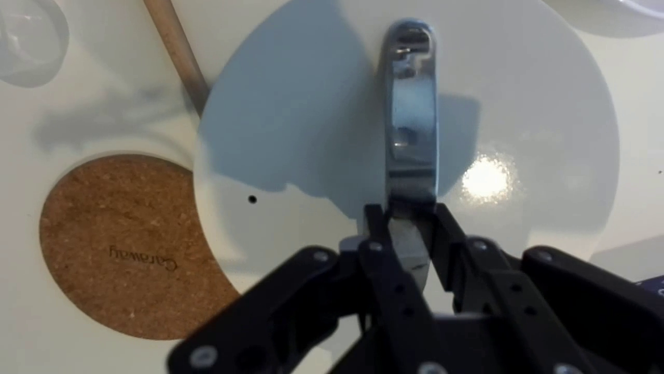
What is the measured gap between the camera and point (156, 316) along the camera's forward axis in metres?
0.37

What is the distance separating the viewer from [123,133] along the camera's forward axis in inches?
12.16

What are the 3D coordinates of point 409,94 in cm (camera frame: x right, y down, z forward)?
(3.0, -3.8, 15.5)

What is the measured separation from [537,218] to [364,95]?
4.23 inches

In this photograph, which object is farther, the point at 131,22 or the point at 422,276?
the point at 131,22

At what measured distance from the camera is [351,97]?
0.17 metres

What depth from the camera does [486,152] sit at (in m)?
0.18

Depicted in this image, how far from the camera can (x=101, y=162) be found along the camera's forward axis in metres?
0.31

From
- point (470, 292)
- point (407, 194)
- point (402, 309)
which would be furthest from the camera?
point (407, 194)

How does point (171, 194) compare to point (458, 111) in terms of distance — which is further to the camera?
point (171, 194)

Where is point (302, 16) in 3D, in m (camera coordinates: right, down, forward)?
(-0.014, -0.072, 0.159)

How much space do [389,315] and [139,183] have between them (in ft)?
0.96

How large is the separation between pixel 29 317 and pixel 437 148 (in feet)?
1.43

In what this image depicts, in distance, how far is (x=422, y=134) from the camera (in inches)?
6.16

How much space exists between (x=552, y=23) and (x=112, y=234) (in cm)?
35.5

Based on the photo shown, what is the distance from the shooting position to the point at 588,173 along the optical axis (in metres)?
0.18

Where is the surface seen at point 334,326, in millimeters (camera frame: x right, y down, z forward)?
(0, 45, 124)

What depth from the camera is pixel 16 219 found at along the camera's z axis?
1.116 ft

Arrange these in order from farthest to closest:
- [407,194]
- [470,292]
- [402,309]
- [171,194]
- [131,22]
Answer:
[171,194], [131,22], [407,194], [470,292], [402,309]

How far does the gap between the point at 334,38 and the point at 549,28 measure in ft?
0.29

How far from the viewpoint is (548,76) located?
16.5cm

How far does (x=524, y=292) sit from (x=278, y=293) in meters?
0.06
